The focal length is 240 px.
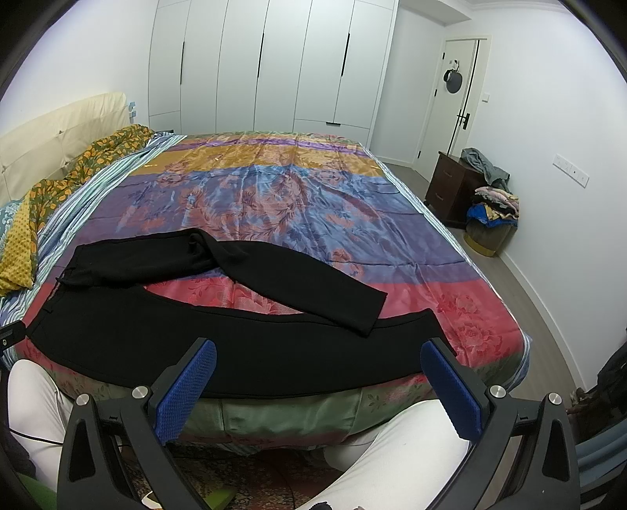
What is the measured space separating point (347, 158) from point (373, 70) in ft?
4.794

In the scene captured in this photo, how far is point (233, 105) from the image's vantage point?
1.816 metres

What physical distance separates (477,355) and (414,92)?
2969 millimetres

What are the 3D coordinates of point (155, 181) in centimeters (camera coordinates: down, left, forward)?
(-37.9, 68.8, 80.1)

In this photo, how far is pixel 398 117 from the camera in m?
2.346

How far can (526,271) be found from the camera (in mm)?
1363

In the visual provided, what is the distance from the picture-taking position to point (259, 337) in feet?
1.247

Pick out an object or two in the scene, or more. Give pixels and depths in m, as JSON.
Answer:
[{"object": "shiny multicoloured cover", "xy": [297, 204], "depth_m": 0.735}, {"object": "dark nightstand", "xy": [450, 188], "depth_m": 1.690}]

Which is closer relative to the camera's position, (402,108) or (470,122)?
(470,122)

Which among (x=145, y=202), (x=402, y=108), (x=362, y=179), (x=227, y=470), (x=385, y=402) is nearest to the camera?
(x=385, y=402)

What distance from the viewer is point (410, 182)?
8.201 ft

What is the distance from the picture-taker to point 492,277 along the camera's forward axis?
56.31 inches

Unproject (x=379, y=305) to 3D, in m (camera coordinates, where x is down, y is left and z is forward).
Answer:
(0.067, -0.120, 0.474)

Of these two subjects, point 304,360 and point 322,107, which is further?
point 322,107

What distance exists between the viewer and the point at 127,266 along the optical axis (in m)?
0.441

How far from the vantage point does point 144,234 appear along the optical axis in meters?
0.555

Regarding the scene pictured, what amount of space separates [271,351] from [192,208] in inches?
21.76

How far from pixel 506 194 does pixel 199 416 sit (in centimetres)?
203.6
